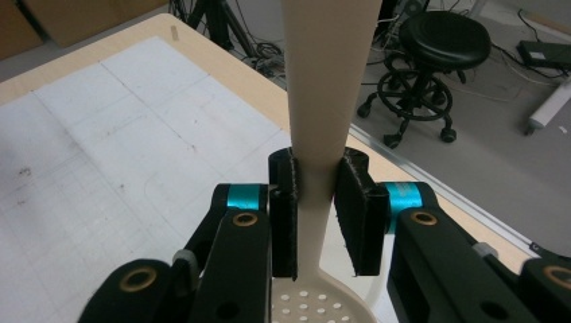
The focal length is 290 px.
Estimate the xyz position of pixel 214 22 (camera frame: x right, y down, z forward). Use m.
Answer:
(-0.340, -0.686, 1.424)

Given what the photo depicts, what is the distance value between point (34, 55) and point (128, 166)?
5.601 ft

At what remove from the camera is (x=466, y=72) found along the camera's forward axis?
1.597m

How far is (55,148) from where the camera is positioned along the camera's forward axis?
465 mm

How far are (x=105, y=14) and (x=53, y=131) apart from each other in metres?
1.584

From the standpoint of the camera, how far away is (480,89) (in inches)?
59.98

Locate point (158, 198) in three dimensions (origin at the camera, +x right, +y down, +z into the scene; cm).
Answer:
(-18.1, 5.2, 41.9)

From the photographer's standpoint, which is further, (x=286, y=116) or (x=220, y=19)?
(x=220, y=19)

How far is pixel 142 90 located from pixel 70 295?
13.88 inches

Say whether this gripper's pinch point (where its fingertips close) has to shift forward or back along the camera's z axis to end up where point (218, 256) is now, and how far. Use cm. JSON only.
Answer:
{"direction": "back", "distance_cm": 5.5}

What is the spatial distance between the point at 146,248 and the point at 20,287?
0.477 feet

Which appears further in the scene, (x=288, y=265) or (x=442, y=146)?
(x=442, y=146)

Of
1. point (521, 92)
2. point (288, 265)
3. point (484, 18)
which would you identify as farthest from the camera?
point (484, 18)

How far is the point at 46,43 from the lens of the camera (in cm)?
165.0

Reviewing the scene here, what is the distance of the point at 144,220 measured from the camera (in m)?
0.401

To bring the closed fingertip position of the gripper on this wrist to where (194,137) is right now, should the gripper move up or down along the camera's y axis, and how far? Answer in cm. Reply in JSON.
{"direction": "up", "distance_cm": 4.9}

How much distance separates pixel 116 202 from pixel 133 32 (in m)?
0.439

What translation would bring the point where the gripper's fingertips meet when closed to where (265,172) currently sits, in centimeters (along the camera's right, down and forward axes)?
(-3.7, 0.8, 33.2)

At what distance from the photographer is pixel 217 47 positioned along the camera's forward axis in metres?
0.633

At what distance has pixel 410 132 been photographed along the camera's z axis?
1.349m

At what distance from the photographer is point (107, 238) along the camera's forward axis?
385mm

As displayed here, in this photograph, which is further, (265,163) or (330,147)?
(265,163)

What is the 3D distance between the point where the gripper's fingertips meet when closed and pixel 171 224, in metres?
0.337

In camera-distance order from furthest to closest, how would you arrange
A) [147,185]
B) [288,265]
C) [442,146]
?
1. [442,146]
2. [147,185]
3. [288,265]

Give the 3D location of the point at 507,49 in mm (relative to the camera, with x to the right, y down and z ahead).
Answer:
(1308, -666, 1702)

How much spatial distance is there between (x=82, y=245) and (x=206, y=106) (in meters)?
0.282

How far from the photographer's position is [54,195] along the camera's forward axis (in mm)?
419
